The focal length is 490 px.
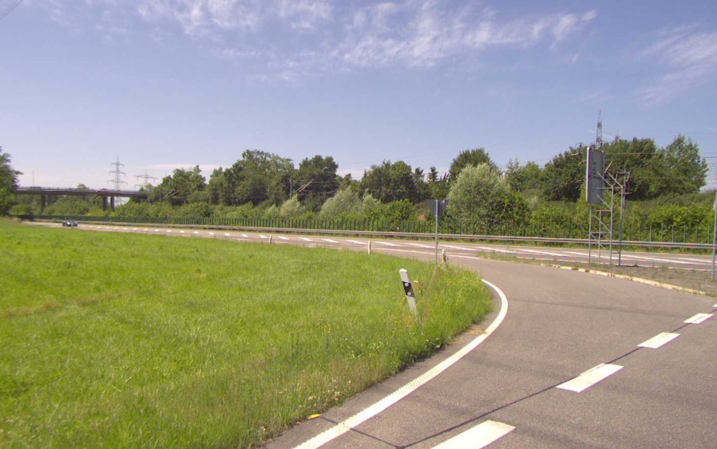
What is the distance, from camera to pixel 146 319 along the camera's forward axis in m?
9.39

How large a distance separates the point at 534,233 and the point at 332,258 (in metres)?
23.1

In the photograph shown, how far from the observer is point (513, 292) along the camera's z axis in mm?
14058

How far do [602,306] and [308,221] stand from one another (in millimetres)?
54594

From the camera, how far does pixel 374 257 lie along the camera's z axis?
87.2 ft

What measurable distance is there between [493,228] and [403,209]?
11.3 meters

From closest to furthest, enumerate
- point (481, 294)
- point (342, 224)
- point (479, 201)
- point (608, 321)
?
point (608, 321) → point (481, 294) → point (479, 201) → point (342, 224)

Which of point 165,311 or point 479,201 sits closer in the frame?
point 165,311

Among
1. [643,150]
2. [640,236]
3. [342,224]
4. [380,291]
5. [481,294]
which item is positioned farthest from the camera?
[643,150]

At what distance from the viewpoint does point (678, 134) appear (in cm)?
7513

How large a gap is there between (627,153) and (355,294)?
67662 mm

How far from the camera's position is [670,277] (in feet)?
59.0

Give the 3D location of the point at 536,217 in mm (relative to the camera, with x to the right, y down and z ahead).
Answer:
(16007, -613, 46380)

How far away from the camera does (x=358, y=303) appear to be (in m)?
11.6

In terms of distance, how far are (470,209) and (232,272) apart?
35051 mm

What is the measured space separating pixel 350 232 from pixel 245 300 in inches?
1739

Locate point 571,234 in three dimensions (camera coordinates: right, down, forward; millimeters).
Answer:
(18059, 829, 43841)

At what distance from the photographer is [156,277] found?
16.1 metres

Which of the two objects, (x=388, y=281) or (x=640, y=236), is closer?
(x=388, y=281)

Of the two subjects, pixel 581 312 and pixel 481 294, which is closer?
pixel 581 312

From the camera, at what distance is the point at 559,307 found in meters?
11.2

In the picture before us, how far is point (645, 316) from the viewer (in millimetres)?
10169

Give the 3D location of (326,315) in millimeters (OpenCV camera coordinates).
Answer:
(-678, 1804, 10054)
